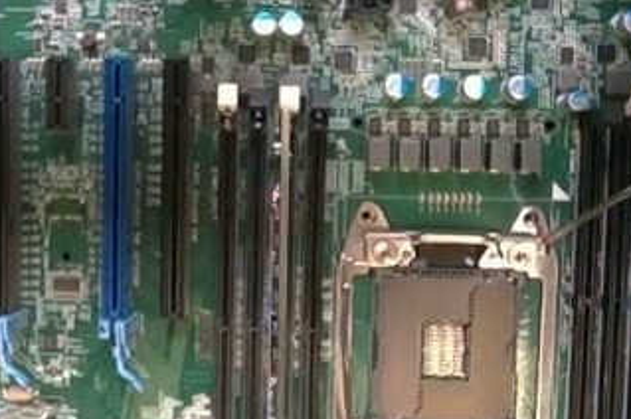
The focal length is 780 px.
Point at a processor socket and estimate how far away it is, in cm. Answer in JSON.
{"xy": [446, 342], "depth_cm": 27.6}
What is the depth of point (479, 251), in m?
0.273
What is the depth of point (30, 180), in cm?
28.1
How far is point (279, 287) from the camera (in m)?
0.276
